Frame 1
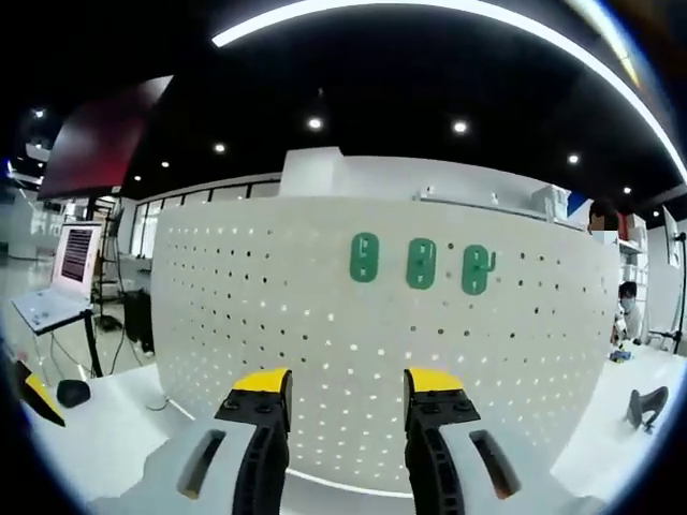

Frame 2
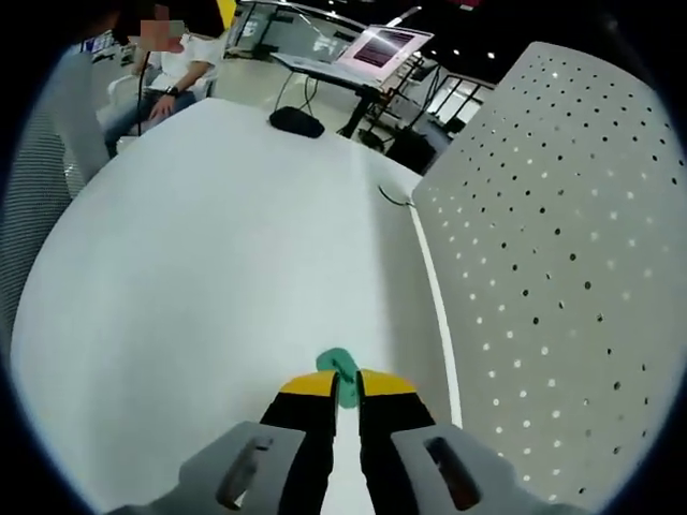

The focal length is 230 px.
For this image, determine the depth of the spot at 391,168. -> About 41.7 cm.
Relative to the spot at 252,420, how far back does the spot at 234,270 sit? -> About 5.2 cm.
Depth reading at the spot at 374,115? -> About 337.7 cm.
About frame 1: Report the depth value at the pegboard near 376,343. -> About 20.0 cm.
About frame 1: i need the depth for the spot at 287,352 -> About 22.1 cm.
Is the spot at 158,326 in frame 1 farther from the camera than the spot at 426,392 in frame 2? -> Yep.
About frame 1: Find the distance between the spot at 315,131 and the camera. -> About 264.0 cm.
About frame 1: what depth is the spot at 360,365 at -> About 20.3 cm.
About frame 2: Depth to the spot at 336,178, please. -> About 29.6 cm.
